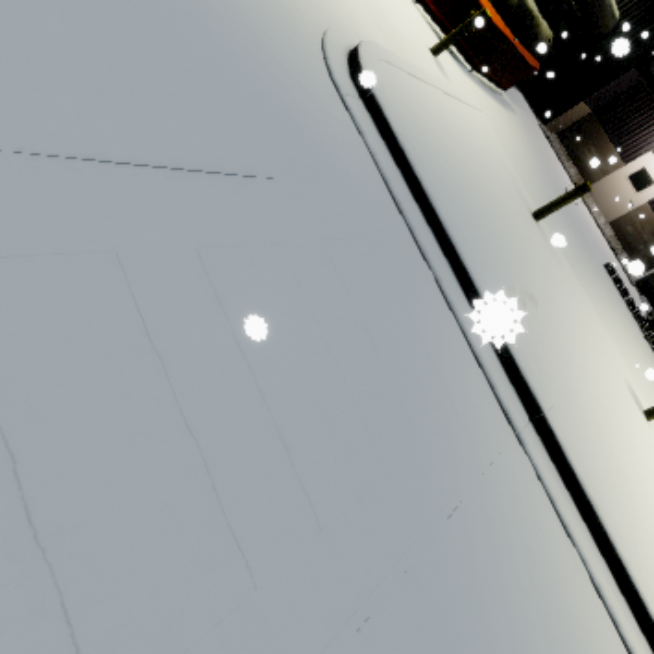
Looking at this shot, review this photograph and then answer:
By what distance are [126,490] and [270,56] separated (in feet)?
14.8

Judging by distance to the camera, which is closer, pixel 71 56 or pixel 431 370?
pixel 71 56

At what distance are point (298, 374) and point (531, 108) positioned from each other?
59.2ft

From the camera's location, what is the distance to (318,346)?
4371 millimetres

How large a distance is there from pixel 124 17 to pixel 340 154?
2.40 m

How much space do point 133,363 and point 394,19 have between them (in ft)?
29.6

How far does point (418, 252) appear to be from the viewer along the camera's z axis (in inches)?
254

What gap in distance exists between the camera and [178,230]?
3821mm

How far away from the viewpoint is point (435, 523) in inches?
177

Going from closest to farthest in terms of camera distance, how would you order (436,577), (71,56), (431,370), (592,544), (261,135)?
(71,56) → (436,577) → (261,135) → (431,370) → (592,544)

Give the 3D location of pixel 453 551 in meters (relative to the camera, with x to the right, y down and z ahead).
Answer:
(0.95, 1.61, 4.50)

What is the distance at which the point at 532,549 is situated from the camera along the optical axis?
5.41m

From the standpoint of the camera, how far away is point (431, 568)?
4263 mm

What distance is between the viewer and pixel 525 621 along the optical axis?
190 inches

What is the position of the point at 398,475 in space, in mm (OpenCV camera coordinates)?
(541, 1046, 4432)

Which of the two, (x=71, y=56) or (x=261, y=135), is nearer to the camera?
(x=71, y=56)

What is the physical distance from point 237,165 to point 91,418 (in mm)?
2342

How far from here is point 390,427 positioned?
459cm

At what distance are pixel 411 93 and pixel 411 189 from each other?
214 centimetres

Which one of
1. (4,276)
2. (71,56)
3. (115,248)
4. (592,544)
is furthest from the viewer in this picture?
(592,544)

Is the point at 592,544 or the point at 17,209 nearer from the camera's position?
the point at 17,209

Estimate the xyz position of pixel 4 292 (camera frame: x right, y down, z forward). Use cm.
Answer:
(-139, -18, 288)

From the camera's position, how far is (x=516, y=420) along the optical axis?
622cm
